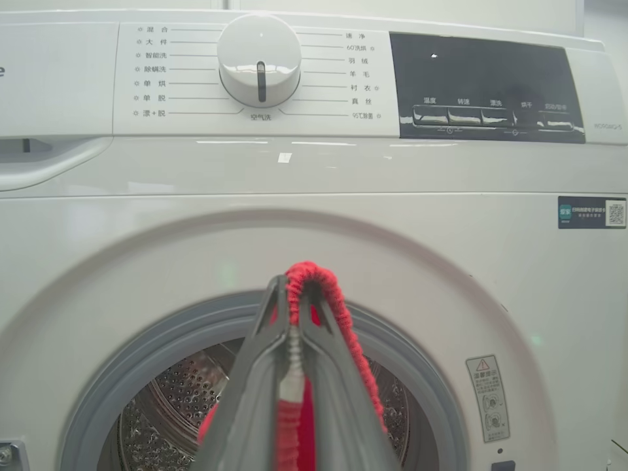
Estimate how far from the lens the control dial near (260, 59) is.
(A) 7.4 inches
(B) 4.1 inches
A
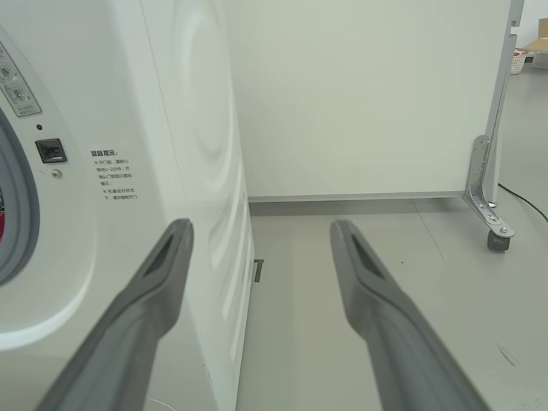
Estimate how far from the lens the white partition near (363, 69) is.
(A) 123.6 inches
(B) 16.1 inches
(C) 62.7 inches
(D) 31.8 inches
D
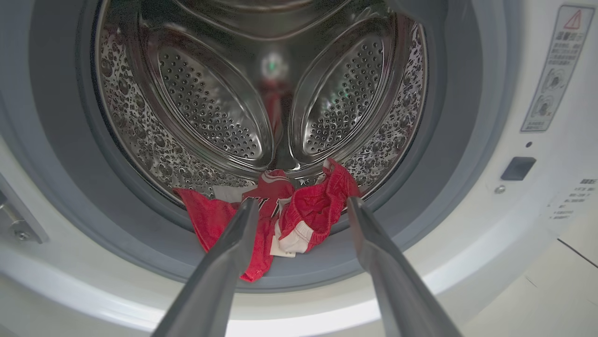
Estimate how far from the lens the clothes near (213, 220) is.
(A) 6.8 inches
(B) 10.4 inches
B
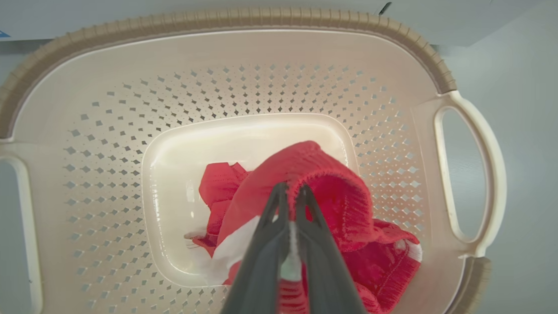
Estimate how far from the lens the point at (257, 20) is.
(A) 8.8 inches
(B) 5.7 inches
B
